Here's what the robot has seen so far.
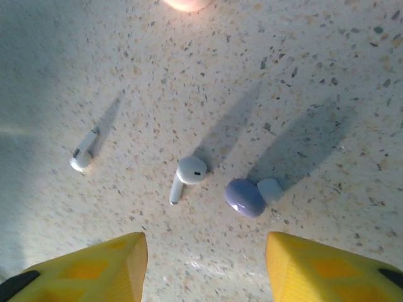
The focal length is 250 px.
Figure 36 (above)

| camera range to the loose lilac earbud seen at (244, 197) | 11.5 cm |
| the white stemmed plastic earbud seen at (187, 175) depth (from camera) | 13.4 cm |
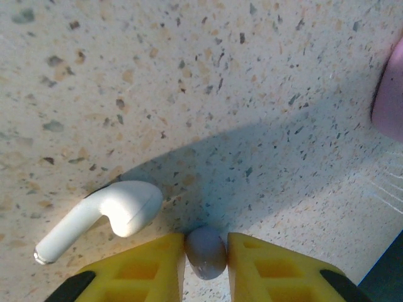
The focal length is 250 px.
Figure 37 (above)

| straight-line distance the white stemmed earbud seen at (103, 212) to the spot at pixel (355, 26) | 10.8 cm |
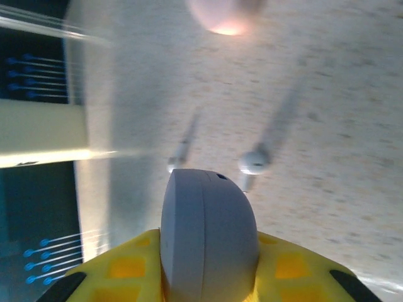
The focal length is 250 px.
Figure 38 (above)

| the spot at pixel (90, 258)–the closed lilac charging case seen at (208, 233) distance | 67.7 cm |
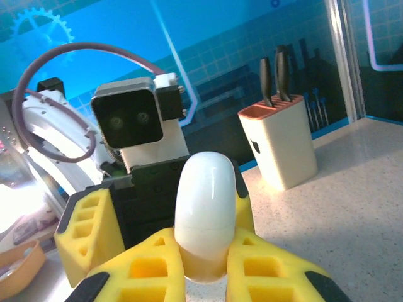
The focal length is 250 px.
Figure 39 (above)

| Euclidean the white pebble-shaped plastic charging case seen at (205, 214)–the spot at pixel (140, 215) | 12.5 cm |
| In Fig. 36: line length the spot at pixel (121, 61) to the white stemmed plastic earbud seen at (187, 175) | 9.8 cm |
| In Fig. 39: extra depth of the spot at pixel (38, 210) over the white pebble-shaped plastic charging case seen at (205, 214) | 73.4 cm |
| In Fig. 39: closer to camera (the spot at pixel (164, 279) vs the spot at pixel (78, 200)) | The spot at pixel (164, 279) |
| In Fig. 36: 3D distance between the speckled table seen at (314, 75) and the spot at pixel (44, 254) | 26.3 cm |
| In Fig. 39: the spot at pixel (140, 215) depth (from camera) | 18.8 cm |
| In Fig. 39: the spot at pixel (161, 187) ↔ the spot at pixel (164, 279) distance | 12.9 cm |
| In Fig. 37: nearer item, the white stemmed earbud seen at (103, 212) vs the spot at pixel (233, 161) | The white stemmed earbud seen at (103, 212) |
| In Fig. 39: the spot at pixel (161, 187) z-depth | 18.8 cm |
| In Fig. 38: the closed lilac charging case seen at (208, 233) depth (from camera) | 6.7 cm |
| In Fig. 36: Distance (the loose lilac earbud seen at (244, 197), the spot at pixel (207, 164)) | 3.4 cm |
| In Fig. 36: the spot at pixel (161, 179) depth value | 15.7 cm |
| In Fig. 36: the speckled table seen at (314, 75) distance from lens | 11.2 cm |
